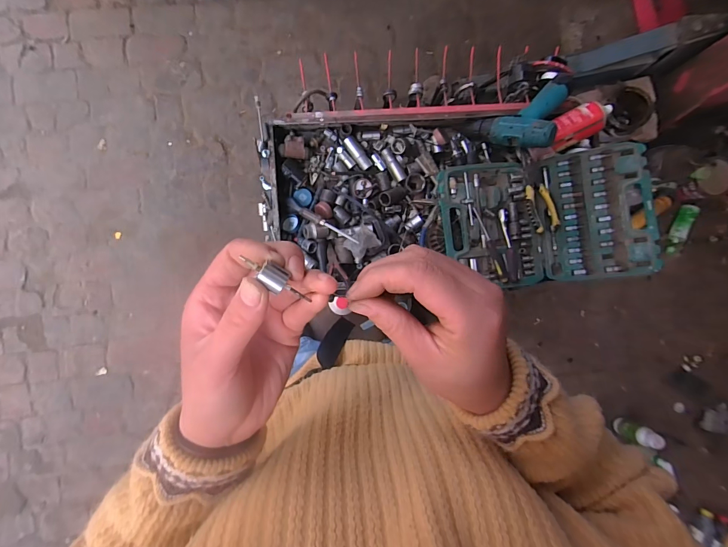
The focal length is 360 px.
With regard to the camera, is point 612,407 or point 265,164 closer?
point 265,164

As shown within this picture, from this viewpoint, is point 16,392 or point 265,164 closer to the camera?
point 265,164

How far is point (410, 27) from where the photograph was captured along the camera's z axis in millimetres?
1396

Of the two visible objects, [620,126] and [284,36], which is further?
[284,36]

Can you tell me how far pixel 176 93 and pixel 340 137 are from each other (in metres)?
1.017

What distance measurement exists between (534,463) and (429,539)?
0.114m

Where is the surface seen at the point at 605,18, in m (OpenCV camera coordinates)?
(0.885, -0.933, 1.326)

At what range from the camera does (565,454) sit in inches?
9.89

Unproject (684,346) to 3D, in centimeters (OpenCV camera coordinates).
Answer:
(136.1, 30.9, 153.6)

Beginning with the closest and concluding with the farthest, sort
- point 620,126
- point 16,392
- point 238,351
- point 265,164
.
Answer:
1. point 238,351
2. point 265,164
3. point 620,126
4. point 16,392

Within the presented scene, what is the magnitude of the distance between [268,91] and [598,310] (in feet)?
5.262

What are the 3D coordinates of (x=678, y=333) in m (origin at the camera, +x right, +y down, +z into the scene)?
(1.326, 0.253, 1.522)

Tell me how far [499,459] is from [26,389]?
175.9 cm

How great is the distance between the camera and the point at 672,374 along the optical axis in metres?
1.578

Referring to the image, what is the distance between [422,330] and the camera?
0.218 m

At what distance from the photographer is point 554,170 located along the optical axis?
694mm

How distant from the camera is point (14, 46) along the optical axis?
1.371 m

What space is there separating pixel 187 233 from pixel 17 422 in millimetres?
922

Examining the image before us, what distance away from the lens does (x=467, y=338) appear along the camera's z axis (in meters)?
0.196

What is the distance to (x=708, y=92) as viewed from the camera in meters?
1.102

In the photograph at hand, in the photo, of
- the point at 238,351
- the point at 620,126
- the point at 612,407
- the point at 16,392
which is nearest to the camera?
the point at 238,351

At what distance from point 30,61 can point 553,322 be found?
2.269 m

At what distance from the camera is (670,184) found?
1109 mm
